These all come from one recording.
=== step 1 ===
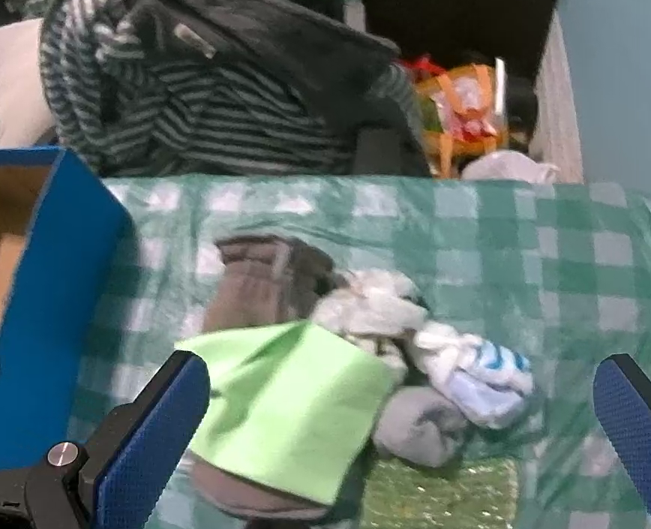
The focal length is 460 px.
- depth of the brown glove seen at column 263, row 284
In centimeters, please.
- 32.8 cm
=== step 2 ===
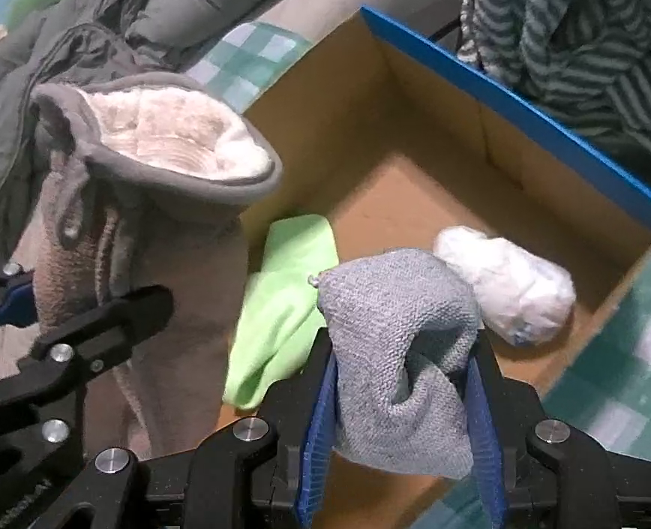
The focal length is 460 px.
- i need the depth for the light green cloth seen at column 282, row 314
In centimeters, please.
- 33.6 cm
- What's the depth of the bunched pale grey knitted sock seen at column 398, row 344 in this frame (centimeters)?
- 9.9 cm
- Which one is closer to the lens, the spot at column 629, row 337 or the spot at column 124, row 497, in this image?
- the spot at column 124, row 497
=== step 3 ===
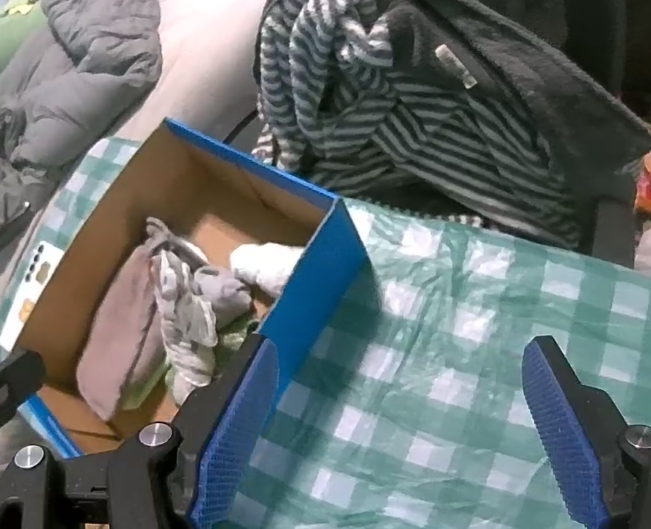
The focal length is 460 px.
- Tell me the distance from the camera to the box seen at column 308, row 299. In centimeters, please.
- 36.6 cm
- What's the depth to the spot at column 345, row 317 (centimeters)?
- 42.4 cm
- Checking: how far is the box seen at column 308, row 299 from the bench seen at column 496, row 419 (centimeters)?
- 18.5 cm
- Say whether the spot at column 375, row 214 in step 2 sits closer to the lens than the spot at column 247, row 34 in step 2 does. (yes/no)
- yes
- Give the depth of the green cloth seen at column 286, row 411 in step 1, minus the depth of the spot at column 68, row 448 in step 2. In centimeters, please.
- 19.5 cm
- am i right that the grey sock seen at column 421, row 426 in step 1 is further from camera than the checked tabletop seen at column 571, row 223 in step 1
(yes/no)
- no
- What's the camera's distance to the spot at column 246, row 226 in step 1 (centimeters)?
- 41.0 cm
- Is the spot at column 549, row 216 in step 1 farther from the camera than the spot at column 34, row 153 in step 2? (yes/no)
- no
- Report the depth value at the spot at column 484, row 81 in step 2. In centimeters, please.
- 21.3 cm
